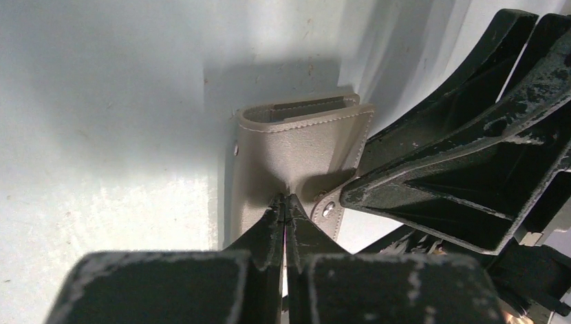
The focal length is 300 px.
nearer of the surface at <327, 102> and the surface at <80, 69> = surface at <80, 69>
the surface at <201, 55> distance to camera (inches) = 4
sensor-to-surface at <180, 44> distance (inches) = 4
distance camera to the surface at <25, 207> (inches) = 4
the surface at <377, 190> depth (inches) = 6
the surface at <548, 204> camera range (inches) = 5
